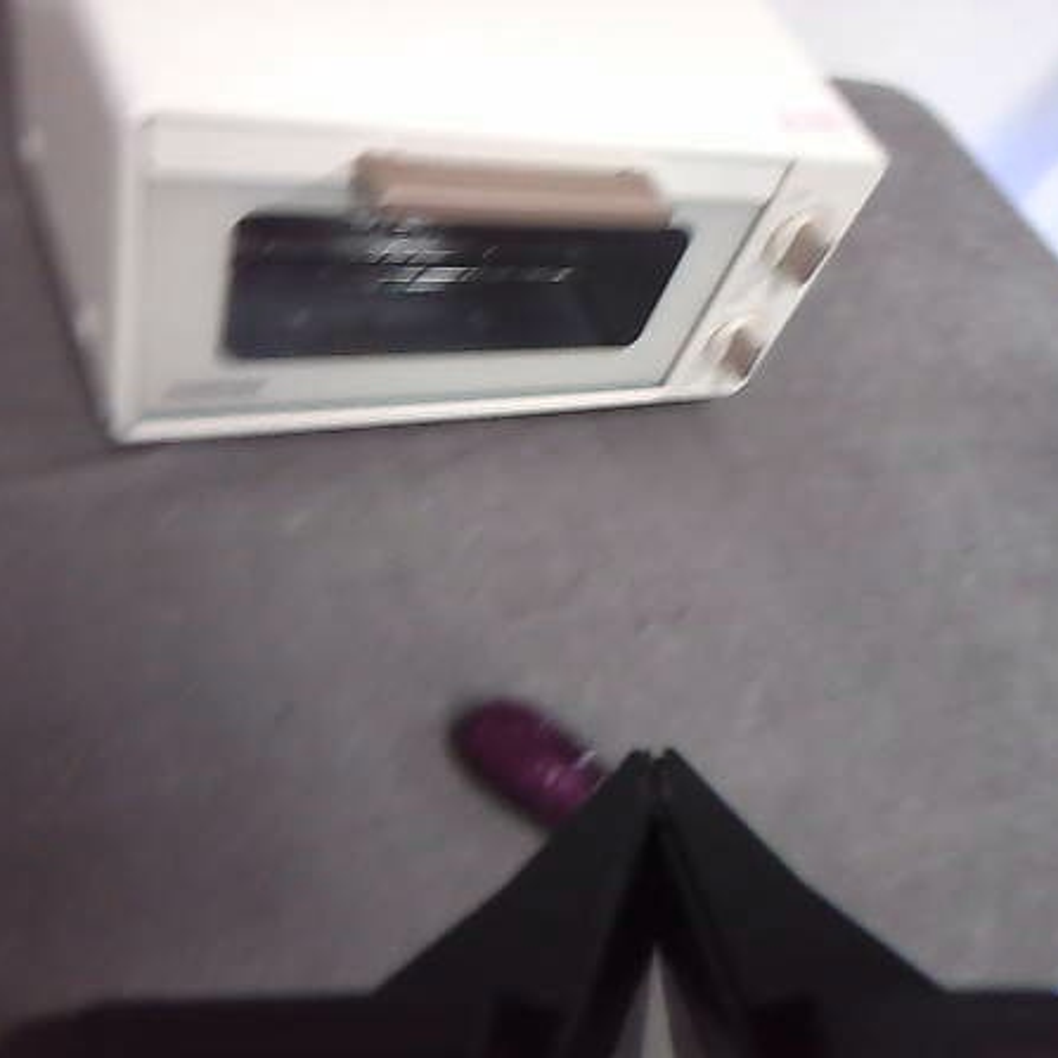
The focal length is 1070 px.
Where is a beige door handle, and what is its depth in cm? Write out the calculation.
Location: (401, 188)
Endpoints: (352, 183), (669, 206)
Apparent size = √((669 - 352)² + (206 - 183)²) = 318 px
Actual size ≈ 13.3 cm
Distance from the camera = focal length · actual size / apparent size = 1070 · 13.3 / 318 = 44.8 cm
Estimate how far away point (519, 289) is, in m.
0.52
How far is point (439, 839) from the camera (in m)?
0.47
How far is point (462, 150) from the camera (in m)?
0.43
